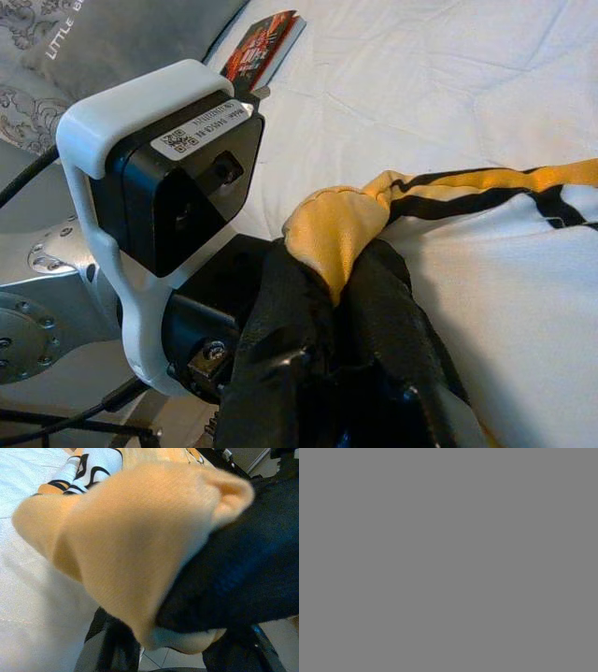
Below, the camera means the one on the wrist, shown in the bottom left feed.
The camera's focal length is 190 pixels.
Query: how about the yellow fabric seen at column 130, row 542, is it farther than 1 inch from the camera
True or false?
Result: true
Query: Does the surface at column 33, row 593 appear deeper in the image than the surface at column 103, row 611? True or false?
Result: true
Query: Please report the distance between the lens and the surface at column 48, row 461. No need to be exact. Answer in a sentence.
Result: The depth is 10 inches.
